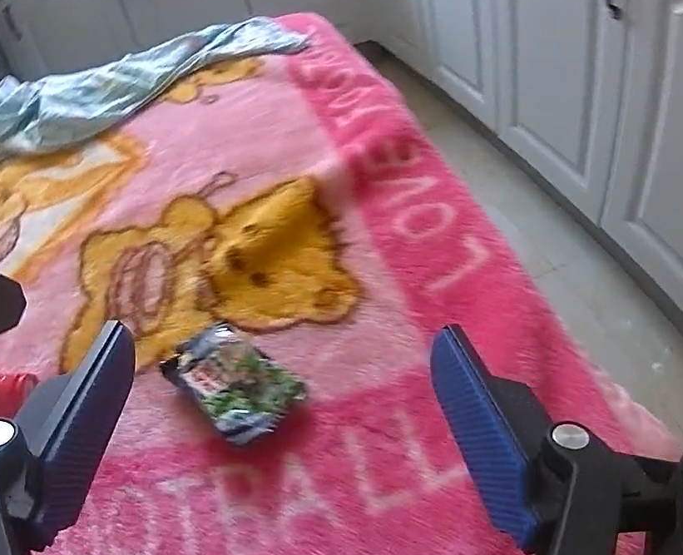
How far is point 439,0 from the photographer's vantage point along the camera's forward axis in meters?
1.180

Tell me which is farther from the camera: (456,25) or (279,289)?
(456,25)

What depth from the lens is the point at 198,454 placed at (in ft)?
0.811

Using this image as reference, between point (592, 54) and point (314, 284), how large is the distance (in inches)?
28.81

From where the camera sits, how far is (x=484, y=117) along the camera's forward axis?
1239mm

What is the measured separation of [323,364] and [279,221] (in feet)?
0.388

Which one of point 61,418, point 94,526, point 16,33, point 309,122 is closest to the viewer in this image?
point 61,418

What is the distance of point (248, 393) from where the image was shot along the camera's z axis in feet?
0.851

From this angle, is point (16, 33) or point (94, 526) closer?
point (94, 526)

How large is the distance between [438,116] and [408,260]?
4.136 ft

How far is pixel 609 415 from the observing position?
225 millimetres

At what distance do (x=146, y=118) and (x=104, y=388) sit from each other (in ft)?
1.666

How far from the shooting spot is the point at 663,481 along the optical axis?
7.8cm

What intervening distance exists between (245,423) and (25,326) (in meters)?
0.202

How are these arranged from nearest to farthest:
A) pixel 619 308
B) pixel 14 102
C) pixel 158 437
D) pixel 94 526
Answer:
pixel 94 526, pixel 158 437, pixel 14 102, pixel 619 308

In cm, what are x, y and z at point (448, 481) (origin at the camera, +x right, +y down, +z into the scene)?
(5.1, 9.5, 22.0)

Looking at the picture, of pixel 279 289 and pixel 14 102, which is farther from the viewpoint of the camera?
pixel 14 102

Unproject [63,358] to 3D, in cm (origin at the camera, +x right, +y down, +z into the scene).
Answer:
(-18.1, 5.9, 30.1)

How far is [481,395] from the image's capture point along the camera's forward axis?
9.9 centimetres

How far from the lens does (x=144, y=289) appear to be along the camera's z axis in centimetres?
33.8

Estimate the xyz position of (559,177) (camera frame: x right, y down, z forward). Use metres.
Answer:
(0.475, -0.199, 1.018)

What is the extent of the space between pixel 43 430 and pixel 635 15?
0.841 m

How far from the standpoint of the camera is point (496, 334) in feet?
0.873
